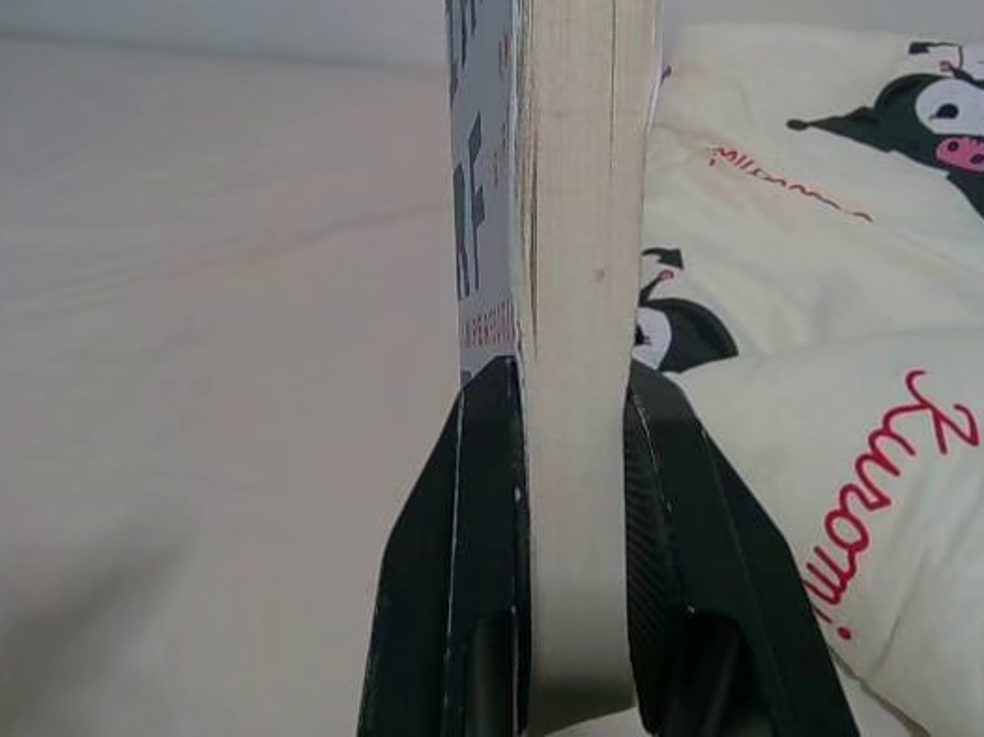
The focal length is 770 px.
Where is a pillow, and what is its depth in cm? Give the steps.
Position in the image: (921, 466)
Edges: (886, 337), (886, 698)
Size in pixels = 698 - 337 = 361 px
Actual size: about 18.4 cm
Distance from the camera = focal length * actual size / size in pixels = 770 * 18.4 / 361 = 39.2 cm
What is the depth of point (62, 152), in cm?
84.8
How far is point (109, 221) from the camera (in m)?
0.772
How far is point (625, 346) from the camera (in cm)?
8.2
